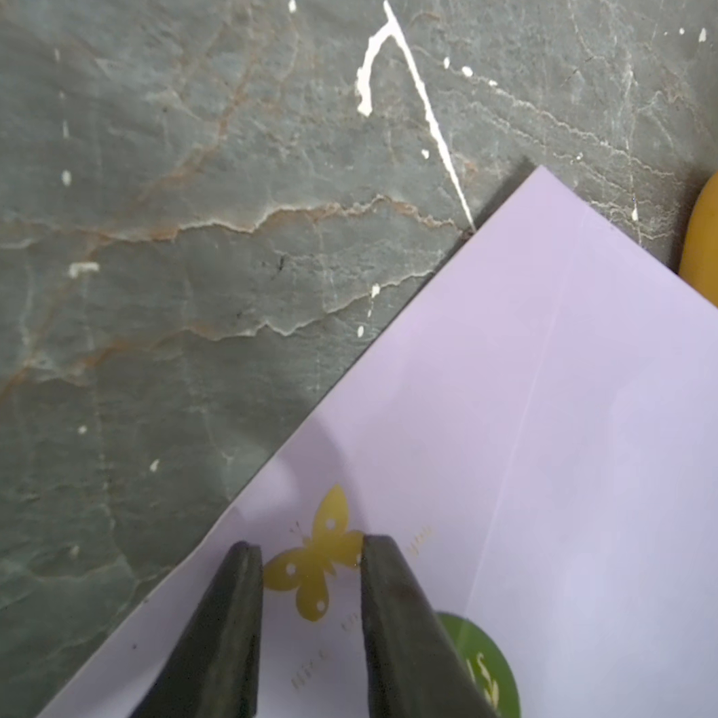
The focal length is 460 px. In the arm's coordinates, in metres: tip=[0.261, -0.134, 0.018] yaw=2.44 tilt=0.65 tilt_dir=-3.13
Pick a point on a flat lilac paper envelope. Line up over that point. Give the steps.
Flat lilac paper envelope: at (614, 453)
Where the gripper would land: (298, 557)
Offset right in the image ≈ 0.099 m
Offset up in the image ≈ 0.009 m
Image right, in the arm's axes = (cos(yaw), sin(yaw)) = (cos(2.44), sin(2.44)) = (-0.764, 0.645)
Image up, in the arm's axes = (-sin(yaw), cos(yaw)) = (-0.645, -0.764)
Move = offset right × image right + offset up × image up = 0.099 × (-0.764, 0.645) + 0.009 × (-0.645, -0.764) = (-0.081, 0.057) m
Goal = tip + move = (0.261, -0.134) + (-0.081, 0.057) = (0.180, -0.077) m
Distance to move = √((-0.081)² + 0.057²) = 0.099 m
Lined up before moving (within 0.02 m)? 0.099 ≥ 0.02, so no
